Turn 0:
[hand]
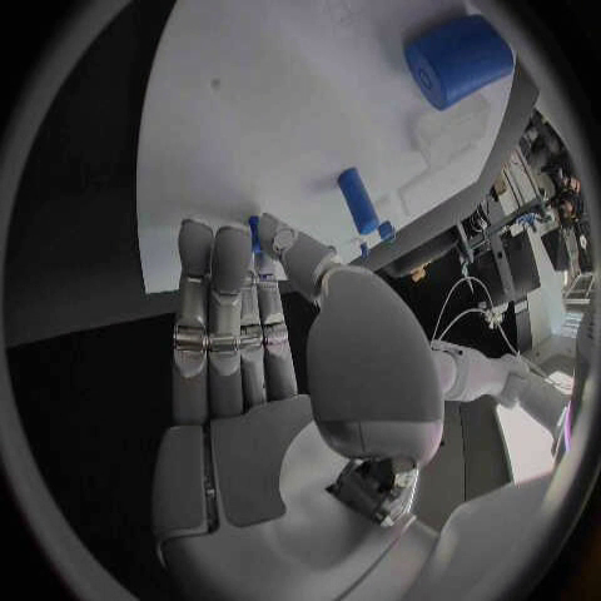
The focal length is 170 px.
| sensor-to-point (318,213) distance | 14.7 cm |
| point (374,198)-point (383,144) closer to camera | point (383,144) |
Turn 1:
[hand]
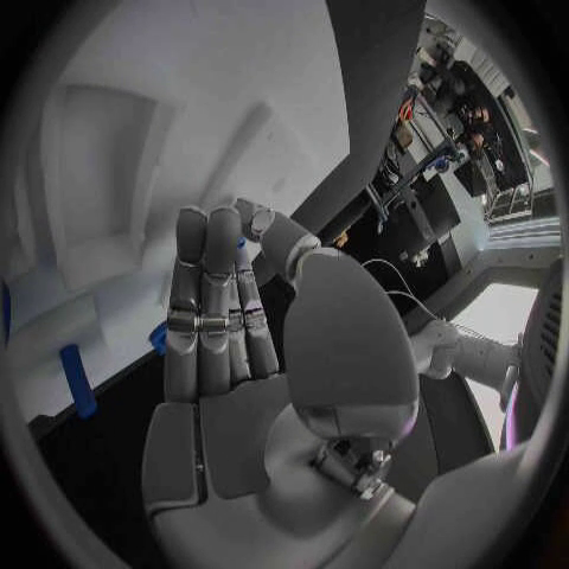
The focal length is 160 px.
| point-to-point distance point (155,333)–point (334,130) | 29.0 cm |
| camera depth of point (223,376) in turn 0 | 8.1 cm |
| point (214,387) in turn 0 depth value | 7.8 cm |
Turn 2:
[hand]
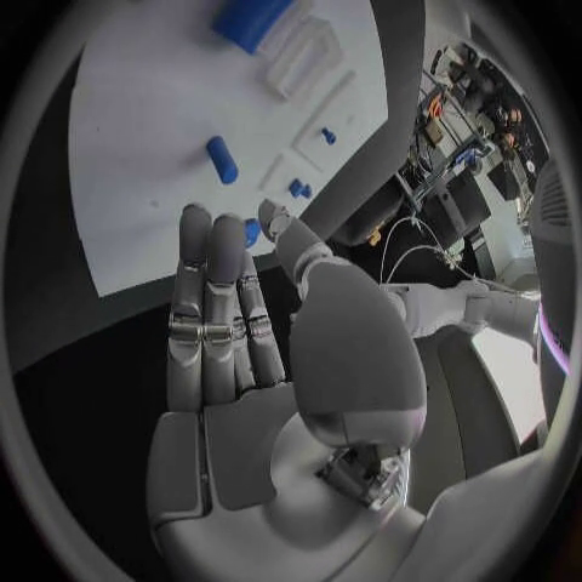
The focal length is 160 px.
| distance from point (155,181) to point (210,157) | 5.3 cm |
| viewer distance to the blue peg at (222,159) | 10.8 cm |
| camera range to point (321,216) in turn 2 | 48.7 cm |
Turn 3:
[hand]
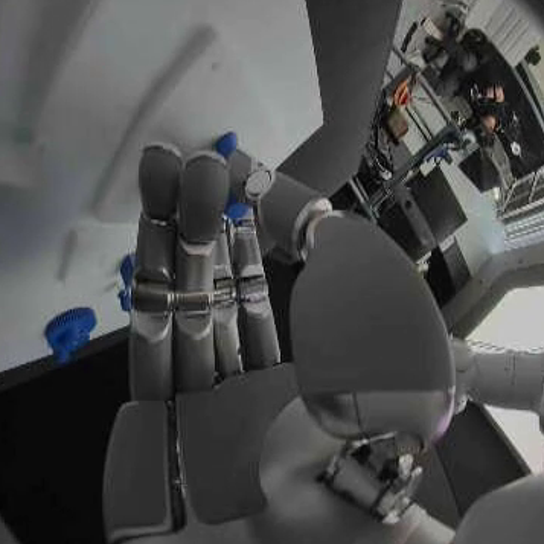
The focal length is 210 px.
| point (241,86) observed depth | 9.8 cm |
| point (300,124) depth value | 17.6 cm |
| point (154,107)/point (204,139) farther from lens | point (204,139) |
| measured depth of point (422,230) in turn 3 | 88.1 cm |
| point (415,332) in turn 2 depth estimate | 27.5 cm |
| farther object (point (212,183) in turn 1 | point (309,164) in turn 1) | point (309,164) in turn 1 |
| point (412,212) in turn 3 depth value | 88.5 cm |
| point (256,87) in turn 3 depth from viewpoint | 10.6 cm |
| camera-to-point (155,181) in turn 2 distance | 10.3 cm |
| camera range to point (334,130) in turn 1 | 11.5 cm |
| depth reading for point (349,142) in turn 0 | 8.3 cm |
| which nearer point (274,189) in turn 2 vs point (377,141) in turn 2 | point (274,189) in turn 2 |
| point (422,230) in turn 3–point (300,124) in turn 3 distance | 103.5 cm |
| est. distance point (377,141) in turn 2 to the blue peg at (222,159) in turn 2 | 35.5 cm |
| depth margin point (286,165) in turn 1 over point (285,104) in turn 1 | 5.0 cm |
